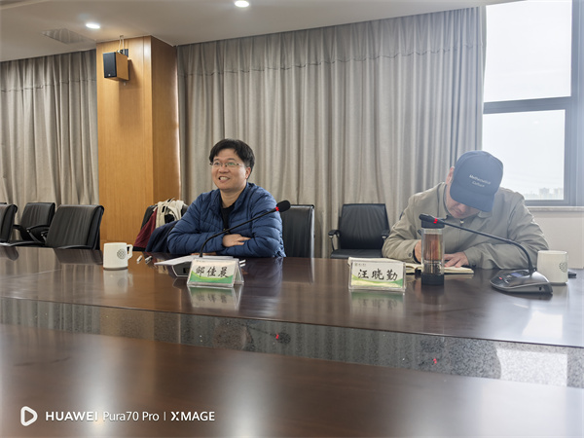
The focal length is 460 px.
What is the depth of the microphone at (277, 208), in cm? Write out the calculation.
Edge pixels: (199, 250), (288, 201)
Actual size parallel to the image plane ≈ 33.6 cm
Size in the image = √((288 − 199)² + (250 − 201)²) = 102 px
Distance = focal length × actual size / size in the image = 460 × 33.6 / 102 = 151.5 cm
